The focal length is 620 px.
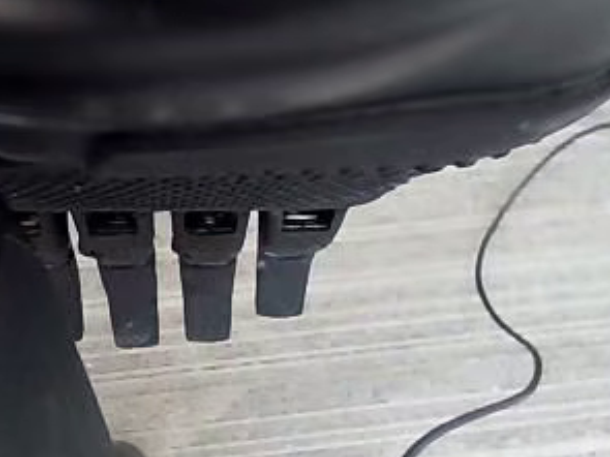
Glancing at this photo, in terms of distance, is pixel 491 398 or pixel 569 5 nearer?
pixel 569 5

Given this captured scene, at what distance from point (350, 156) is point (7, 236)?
0.042m

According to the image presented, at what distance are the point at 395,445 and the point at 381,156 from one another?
63.3 cm

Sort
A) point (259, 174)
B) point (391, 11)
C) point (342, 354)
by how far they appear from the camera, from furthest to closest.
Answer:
point (342, 354), point (259, 174), point (391, 11)

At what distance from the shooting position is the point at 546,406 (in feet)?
2.307

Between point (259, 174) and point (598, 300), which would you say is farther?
point (598, 300)

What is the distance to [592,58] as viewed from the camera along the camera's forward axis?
74mm

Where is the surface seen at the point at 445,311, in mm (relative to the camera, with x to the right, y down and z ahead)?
(148, 90, 703)

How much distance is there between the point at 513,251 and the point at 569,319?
93 millimetres

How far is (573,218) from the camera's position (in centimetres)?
75.6

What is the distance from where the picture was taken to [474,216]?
0.731m

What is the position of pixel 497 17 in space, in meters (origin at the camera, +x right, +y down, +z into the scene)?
(0.017, -0.019, 0.063)

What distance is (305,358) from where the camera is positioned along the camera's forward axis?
2.176 ft

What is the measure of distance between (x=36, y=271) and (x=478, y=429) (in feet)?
2.225

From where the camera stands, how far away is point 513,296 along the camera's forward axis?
722 millimetres

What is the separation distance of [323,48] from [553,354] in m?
0.723

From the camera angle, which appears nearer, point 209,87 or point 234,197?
point 209,87

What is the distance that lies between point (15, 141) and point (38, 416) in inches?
1.24

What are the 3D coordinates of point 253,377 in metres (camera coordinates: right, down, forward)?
(-0.054, 0.157, 0.649)

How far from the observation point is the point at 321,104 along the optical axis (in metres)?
0.065

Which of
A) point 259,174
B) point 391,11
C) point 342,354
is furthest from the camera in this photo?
point 342,354

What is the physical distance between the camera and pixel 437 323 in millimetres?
699

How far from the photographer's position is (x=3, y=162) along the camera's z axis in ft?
0.220
